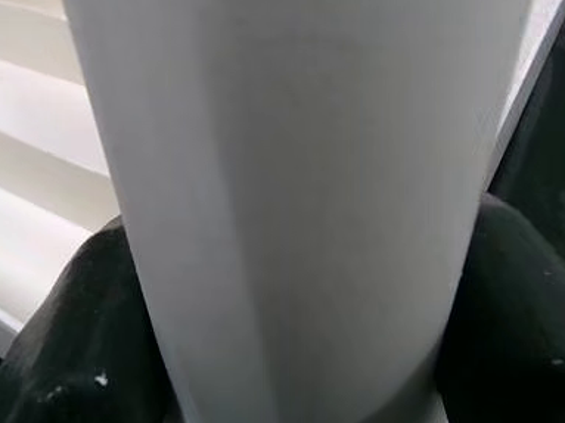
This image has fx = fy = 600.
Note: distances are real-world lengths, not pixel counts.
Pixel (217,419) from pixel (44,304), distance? roughly 0.9 inches
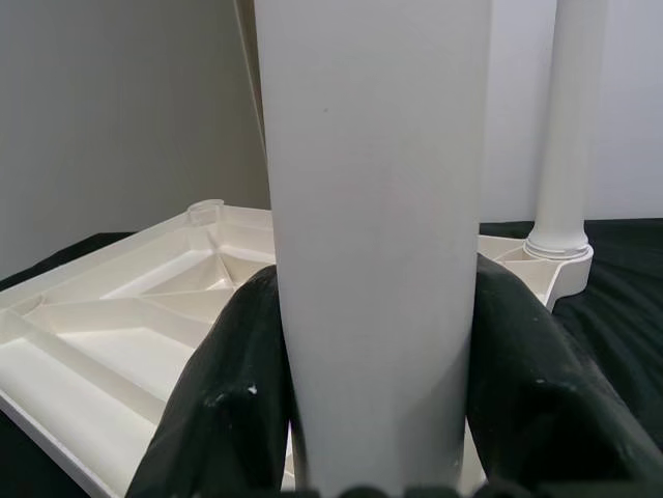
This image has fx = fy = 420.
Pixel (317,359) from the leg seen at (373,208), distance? roughly 1.0 inches
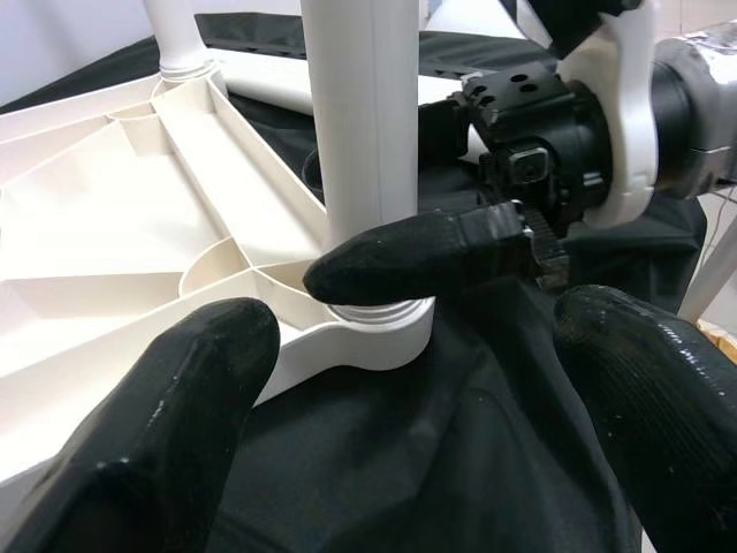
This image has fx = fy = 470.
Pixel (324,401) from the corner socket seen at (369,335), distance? roughly 1.5 inches
